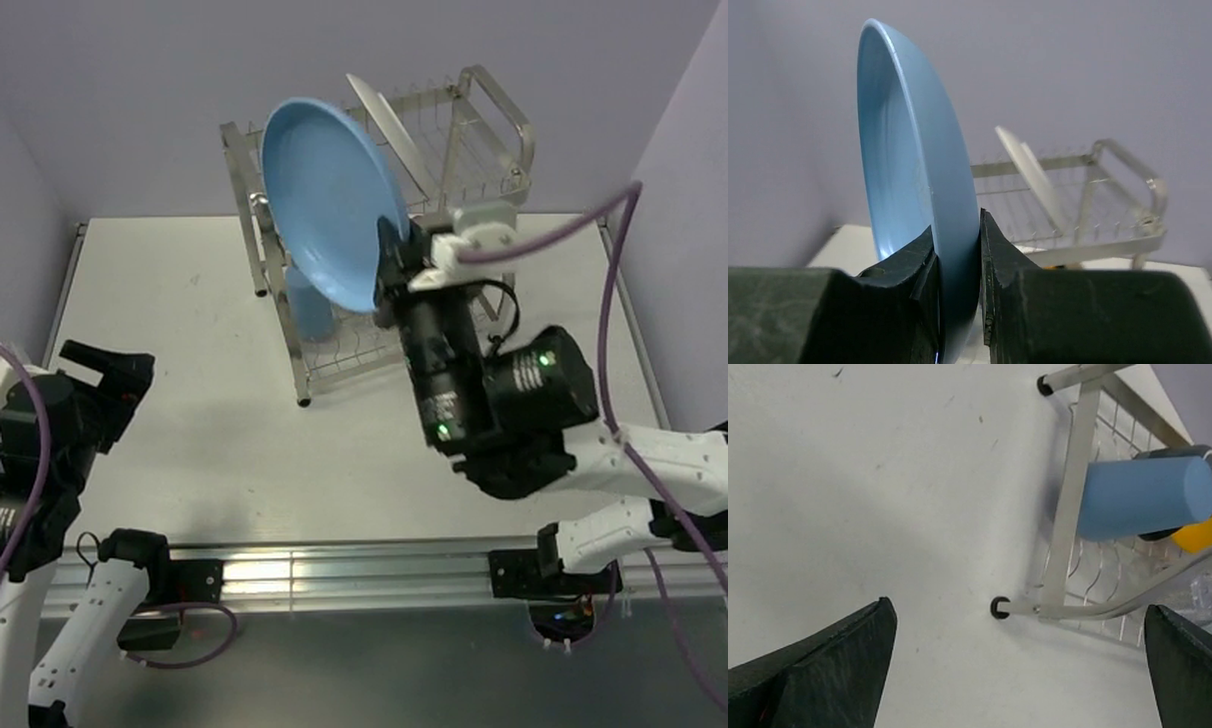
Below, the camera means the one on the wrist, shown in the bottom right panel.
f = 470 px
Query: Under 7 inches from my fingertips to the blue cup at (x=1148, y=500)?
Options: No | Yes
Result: No
